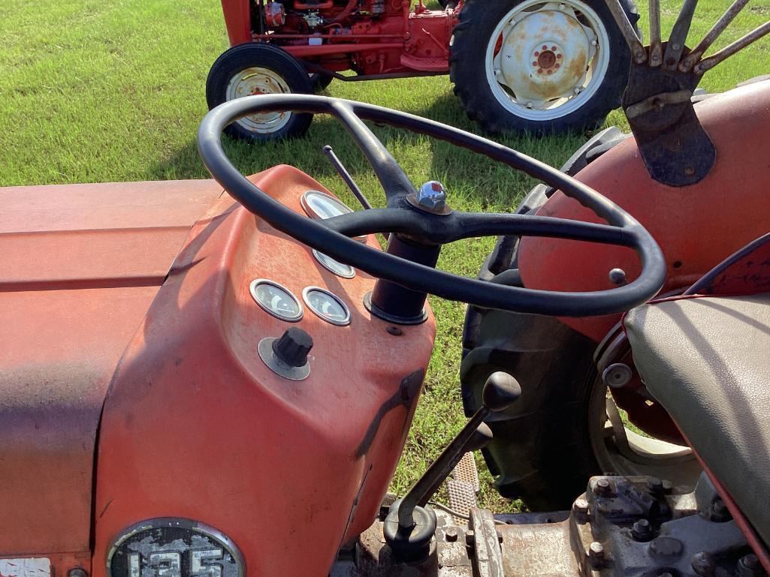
<question>What's the distance from my viewpoint to the spot at pixel (520, 448), in m? No need to be exact. Answer in JSON.</question>
<answer>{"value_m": 2.2}</answer>
<question>1 m — is the metal bracket seen at (668, 124) closer than that to the camera? Answer in JSON.</question>
<answer>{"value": false}</answer>
<question>What's the range from the camera to the spot at pixel (218, 340), in m? No need to be exact. Answer in JSON.</question>
<answer>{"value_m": 1.5}</answer>
<question>Less than 0.95 m between the lens and the spot at pixel (532, 459)? Answer in JSON.</question>
<answer>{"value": false}</answer>
<question>Tell me how far into the scene the spot at pixel (375, 401) sits, measured from the camera. Measure in m. No need to be exact. Answer in JSON.</question>
<answer>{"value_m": 1.7}</answer>
<question>Now find how far the metal bracket seen at (668, 124) is from the spot at pixel (375, 401). Measure in m. No need to be exact. Answer in JSON.</question>
<answer>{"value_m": 0.7}</answer>
<question>Could you tell me how far apart the spot at pixel (520, 448) and the spot at pixel (218, 340) really are, in m? No need to be exact. Answer in JSON.</question>
<answer>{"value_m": 0.8}</answer>
